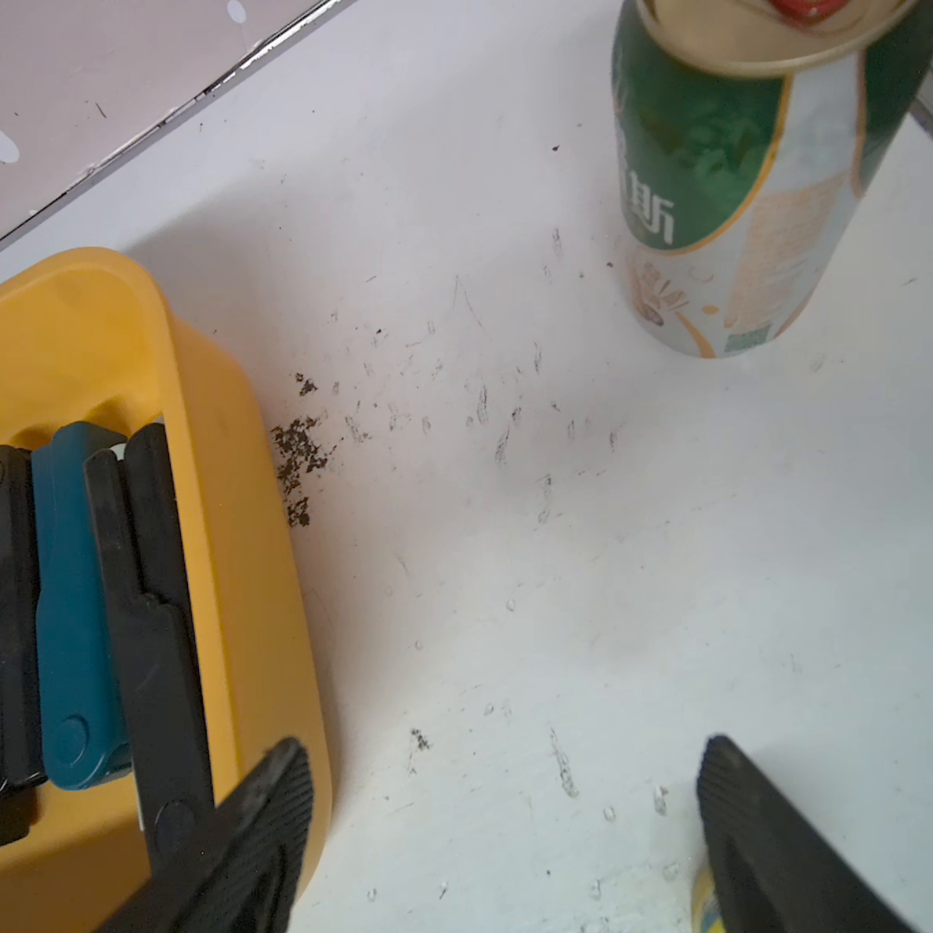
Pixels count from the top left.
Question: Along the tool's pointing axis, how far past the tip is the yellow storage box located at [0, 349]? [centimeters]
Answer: Around 14.7 centimeters

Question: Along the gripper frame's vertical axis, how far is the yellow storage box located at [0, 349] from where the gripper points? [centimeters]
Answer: Up by 3.0 centimeters

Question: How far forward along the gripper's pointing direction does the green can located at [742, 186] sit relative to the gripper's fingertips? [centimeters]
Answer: Around 6.4 centimeters

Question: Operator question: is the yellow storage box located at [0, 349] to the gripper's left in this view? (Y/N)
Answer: Y

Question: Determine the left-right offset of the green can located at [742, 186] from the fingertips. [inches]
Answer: Right by 1.9 inches

